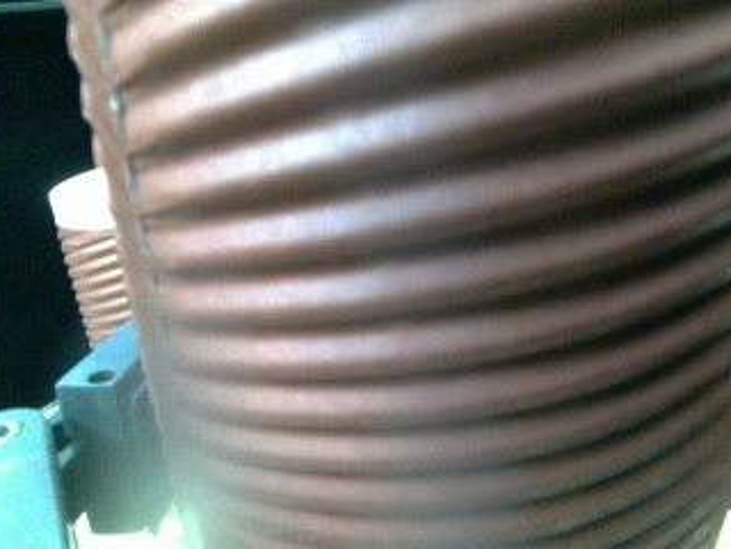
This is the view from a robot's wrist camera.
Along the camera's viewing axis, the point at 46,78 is 1025 millimetres out.
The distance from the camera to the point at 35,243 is 1052 millimetres.
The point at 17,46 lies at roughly 980 millimetres from the camera.
